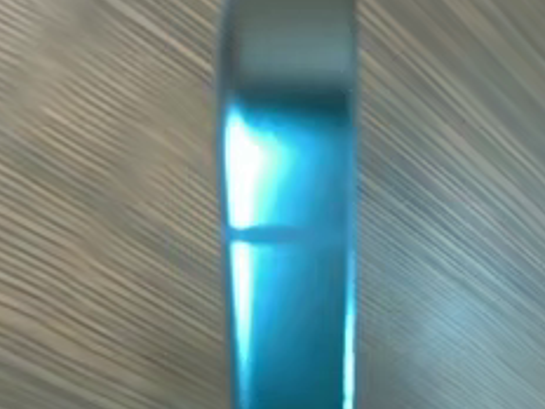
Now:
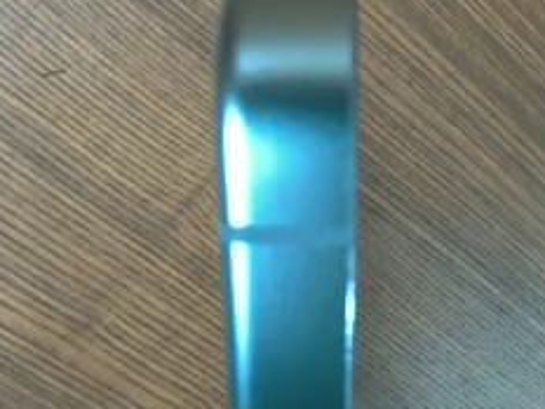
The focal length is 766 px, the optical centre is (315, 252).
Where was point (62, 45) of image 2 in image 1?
out of view
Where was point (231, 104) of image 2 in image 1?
on the gripper
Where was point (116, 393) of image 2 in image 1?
out of view
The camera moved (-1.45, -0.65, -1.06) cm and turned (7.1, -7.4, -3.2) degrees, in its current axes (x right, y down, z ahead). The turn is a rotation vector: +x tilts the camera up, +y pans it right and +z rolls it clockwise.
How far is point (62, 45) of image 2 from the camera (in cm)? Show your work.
Same point in image 1: out of view, so can't triangulate
Estimated depth ≈ 20.4 cm
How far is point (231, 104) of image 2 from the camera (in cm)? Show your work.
Same point in image 1: it moves with the camera, so can't triangulate
Estimated depth ≈ 5.5 cm
